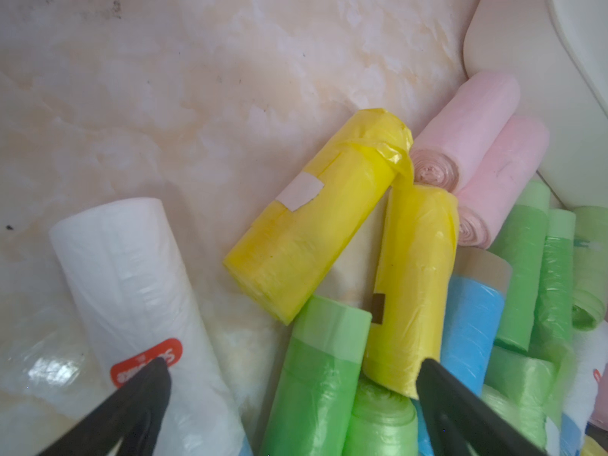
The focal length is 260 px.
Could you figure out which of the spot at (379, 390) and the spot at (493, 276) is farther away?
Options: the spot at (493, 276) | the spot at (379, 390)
the spot at (493, 276)
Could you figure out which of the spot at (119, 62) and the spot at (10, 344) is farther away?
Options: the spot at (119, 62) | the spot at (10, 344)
the spot at (119, 62)
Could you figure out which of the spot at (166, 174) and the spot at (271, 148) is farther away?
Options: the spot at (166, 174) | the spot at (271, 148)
the spot at (271, 148)
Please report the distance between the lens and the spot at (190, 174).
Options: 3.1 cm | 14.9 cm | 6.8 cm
14.9 cm
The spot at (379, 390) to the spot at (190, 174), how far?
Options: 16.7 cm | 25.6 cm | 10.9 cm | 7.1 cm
16.7 cm
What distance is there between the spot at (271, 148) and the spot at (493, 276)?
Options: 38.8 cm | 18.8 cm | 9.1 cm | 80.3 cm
18.8 cm
